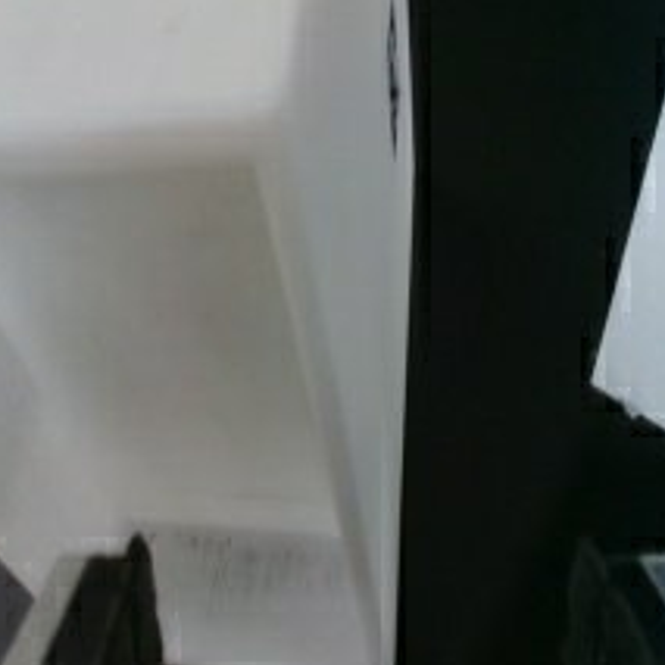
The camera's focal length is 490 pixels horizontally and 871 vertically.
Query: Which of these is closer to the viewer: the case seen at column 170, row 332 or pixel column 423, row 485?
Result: Between the case seen at column 170, row 332 and pixel column 423, row 485, the one closer to the camera is the case seen at column 170, row 332.
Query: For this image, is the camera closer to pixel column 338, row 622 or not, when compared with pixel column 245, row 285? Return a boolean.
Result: false
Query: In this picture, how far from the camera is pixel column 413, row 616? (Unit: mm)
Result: Pixel column 413, row 616 has a depth from the camera of 142 mm.
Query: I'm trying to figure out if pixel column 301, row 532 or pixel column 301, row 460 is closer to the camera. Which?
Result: Between pixel column 301, row 532 and pixel column 301, row 460, the one closer to the camera is pixel column 301, row 460.
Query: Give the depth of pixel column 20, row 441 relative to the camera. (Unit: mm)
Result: The distance from the camera to pixel column 20, row 441 is 130 mm.
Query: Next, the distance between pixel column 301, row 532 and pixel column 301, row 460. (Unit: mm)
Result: Measured in 3D, the distance from pixel column 301, row 532 to pixel column 301, row 460 is 26 mm.
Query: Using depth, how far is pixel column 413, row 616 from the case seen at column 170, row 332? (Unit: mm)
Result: The distance separating pixel column 413, row 616 and the case seen at column 170, row 332 is roughly 81 mm.
